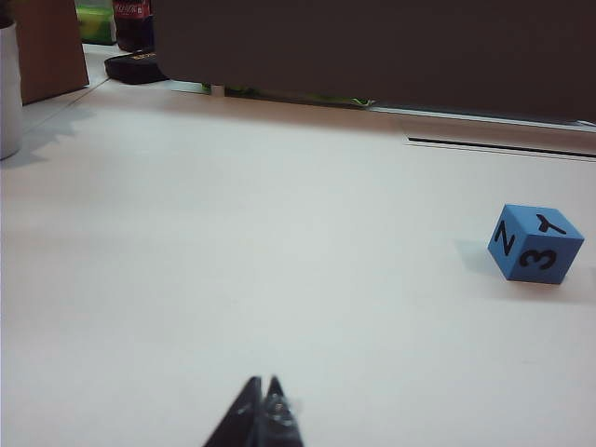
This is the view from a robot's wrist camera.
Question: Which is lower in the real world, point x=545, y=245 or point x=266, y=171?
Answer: point x=266, y=171

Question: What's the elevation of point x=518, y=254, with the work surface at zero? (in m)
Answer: about 0.027 m

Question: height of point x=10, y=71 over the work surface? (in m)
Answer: about 0.096 m

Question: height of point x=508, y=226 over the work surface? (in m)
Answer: about 0.038 m

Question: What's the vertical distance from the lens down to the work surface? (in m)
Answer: about 0.226 m

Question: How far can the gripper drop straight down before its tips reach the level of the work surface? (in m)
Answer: about 0.142 m

